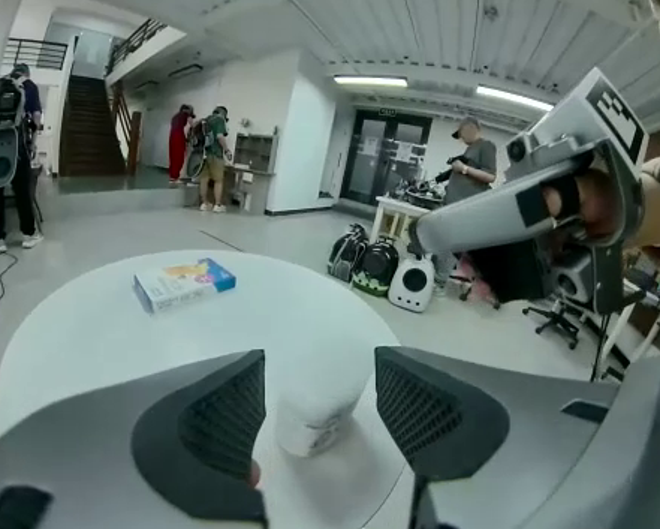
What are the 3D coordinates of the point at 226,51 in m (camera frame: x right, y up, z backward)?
(-1.781, 3.655, -2.722)

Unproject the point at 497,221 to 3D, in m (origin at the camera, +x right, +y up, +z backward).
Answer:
(0.088, 0.021, -0.103)

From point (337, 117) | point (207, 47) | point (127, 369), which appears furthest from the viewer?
point (337, 117)

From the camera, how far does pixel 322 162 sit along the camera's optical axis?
14.151ft

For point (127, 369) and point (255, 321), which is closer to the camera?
point (127, 369)

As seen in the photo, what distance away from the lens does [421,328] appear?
5.086 ft

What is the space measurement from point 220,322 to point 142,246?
6.726 feet

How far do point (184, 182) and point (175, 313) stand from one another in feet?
12.785

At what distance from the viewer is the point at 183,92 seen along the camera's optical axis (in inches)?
136.72

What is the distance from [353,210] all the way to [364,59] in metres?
3.202

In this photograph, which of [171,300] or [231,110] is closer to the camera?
[171,300]

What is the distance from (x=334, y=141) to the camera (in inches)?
182.90

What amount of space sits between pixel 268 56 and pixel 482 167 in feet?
11.917

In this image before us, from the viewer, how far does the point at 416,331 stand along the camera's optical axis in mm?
1512

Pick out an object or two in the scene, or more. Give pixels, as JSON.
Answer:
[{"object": "white cotton swab container", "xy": [316, 406]}]

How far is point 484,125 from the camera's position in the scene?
146.53 inches

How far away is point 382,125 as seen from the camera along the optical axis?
15.341 ft

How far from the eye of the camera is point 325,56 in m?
2.818
